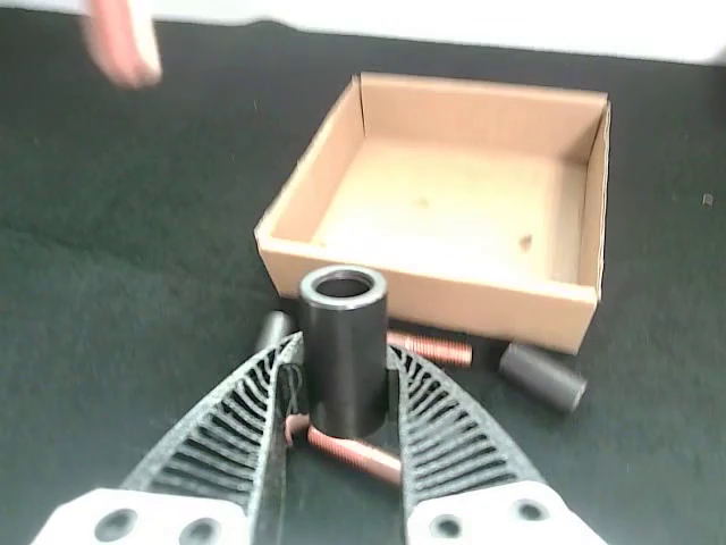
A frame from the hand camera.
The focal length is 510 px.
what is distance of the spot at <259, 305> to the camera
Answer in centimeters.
Estimated at 28.0cm.
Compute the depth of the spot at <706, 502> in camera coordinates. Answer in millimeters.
196mm, roughly.
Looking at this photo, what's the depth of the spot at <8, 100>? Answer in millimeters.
Estimated at 467mm.
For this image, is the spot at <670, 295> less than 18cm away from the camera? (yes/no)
No
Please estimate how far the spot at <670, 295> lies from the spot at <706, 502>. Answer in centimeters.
I'd say 10.4cm.
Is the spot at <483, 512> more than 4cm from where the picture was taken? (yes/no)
Yes
